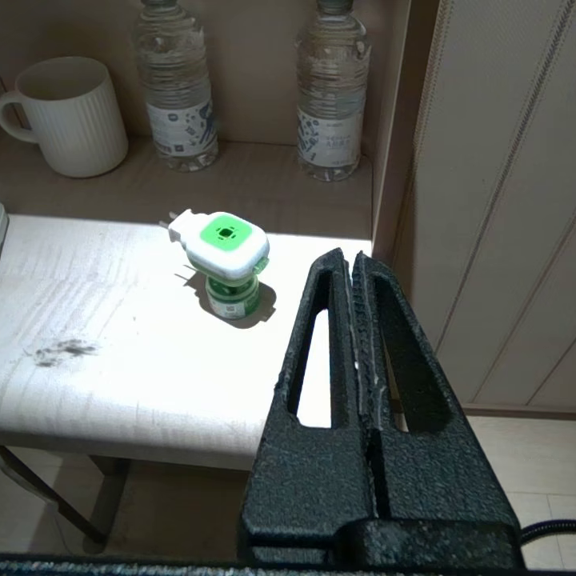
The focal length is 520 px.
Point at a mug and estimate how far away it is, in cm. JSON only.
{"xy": [63, 93], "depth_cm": 51.6}
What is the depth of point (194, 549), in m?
0.983
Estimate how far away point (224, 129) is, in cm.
56.3
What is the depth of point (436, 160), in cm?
59.3
